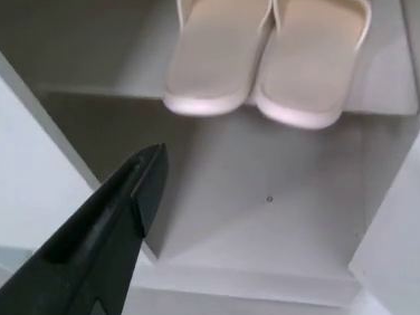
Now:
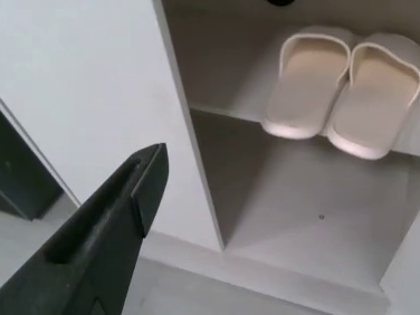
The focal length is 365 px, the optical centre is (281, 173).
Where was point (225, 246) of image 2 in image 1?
[157, 257]
